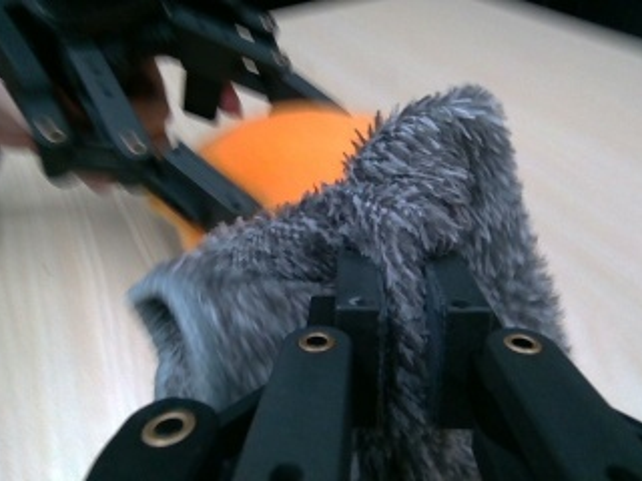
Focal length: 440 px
(1) Which is farther away in this picture, the orange ball near (277, 151) or the grey fur near (428, 189)? Answer in JSON.
Solution: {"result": "orange ball"}
(2) What's the depth to the surface at (398, 321) (m)? Answer in JSON.
Solution: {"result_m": 0.084}
(3) Pick the farther one: the surface at (135, 67) or the surface at (330, 281). Answer in JSON.
Solution: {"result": "surface at (135, 67)"}
(4) Is the surface at (247, 153) nearer the camera than the surface at (502, 447), or is it the reverse? Answer in JSON.
Solution: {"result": "surface at (502, 447)"}
(5) Depth of the surface at (490, 389) from the viewer (m)? Answer in JSON.
Solution: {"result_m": 0.063}
